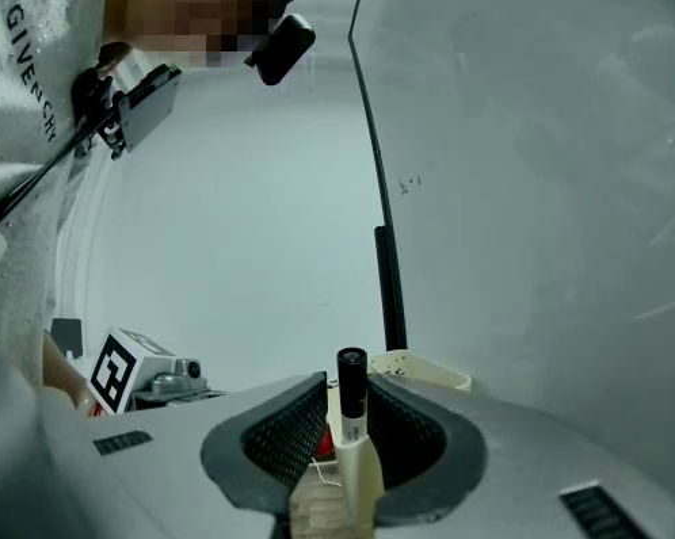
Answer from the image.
> At which pixel can you see a whiteboard marker, and how far away, in feet?
column 353, row 390, 0.3ft
